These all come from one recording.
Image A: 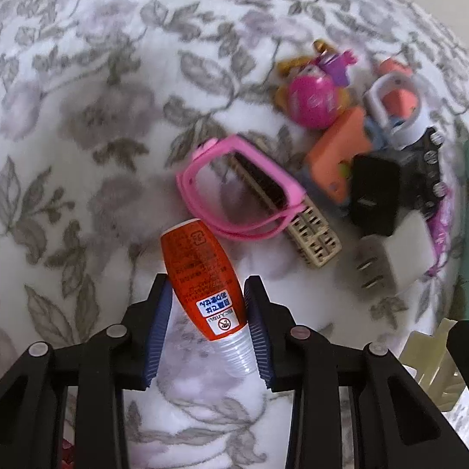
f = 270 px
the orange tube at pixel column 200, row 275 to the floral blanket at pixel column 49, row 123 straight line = 152 mm.
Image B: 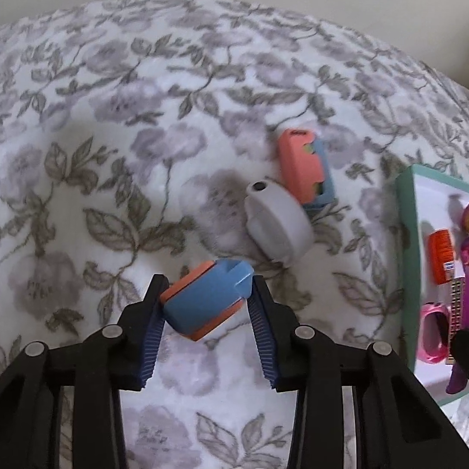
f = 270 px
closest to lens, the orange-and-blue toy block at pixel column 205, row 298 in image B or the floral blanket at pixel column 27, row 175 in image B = The orange-and-blue toy block.
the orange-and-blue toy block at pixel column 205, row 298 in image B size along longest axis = 39 mm.
